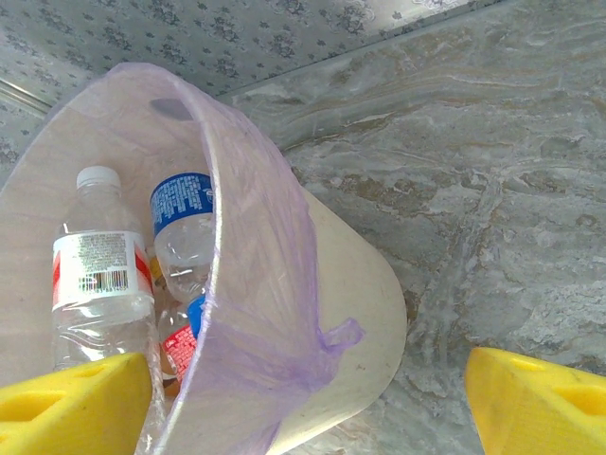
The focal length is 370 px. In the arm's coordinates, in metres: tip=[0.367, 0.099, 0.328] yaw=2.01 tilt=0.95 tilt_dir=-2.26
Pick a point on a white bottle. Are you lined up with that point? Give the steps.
White bottle: at (104, 318)
Spot straight below the gripper: (482, 372)
Error right in the picture ≈ -0.182 m
Error up in the picture ≈ 0.035 m
Picture right, in the arm's axes = (cos(yaw), sin(yaw)) = (cos(2.01), sin(2.01)) = (-0.425, 0.905)
Picture up, in the arm's axes = (-sin(yaw), cos(yaw)) = (-0.905, -0.425)
Move = error right × picture right + error up × picture up = -0.182 × (-0.425, 0.905) + 0.035 × (-0.905, -0.425) = (0.046, -0.180) m
Goal = tip + move = (0.367, 0.099) + (0.046, -0.180) = (0.413, -0.081) m
Distance to move = √(0.046² + (-0.180)²) = 0.186 m
Lined up (within 0.02 m)? 0.186 ≥ 0.02, so no
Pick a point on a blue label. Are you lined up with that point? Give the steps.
Blue label: at (184, 194)
Spot straight below the gripper: (482, 372)
Error right in the picture ≈ -0.134 m
Error up in the picture ≈ 0.115 m
Picture right, in the arm's axes = (cos(yaw), sin(yaw)) = (cos(2.01), sin(2.01)) = (-0.425, 0.905)
Picture up, in the arm's axes = (-sin(yaw), cos(yaw)) = (-0.905, -0.425)
Move = error right × picture right + error up × picture up = -0.134 × (-0.425, 0.905) + 0.115 × (-0.905, -0.425) = (-0.047, -0.170) m
Goal = tip + move = (0.367, 0.099) + (-0.047, -0.170) = (0.320, -0.071) m
Distance to move = √((-0.047)² + (-0.170)²) = 0.176 m
Lined up (within 0.02 m)? 0.176 ≥ 0.02, so no
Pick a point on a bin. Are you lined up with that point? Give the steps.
Bin: at (139, 109)
Spot straight below the gripper: (482, 372)
Error right in the picture ≈ -0.151 m
Error up in the picture ≈ 0.172 m
Picture right, in the arm's axes = (cos(yaw), sin(yaw)) = (cos(2.01), sin(2.01)) = (-0.425, 0.905)
Picture up, in the arm's axes = (-sin(yaw), cos(yaw)) = (-0.905, -0.425)
Move = error right × picture right + error up × picture up = -0.151 × (-0.425, 0.905) + 0.172 × (-0.905, -0.425) = (-0.091, -0.210) m
Goal = tip + move = (0.367, 0.099) + (-0.091, -0.210) = (0.276, -0.111) m
Distance to move = √((-0.091)² + (-0.210)²) = 0.229 m
Lined up (within 0.02 m)? 0.229 ≥ 0.02, so no
